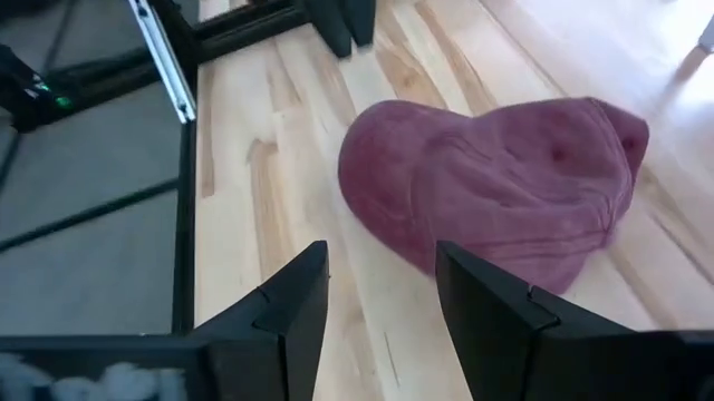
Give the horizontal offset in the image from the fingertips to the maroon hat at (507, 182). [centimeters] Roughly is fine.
It's 9 centimeters to the right.
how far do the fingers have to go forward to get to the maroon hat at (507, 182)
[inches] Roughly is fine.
About 5 inches along the axis.
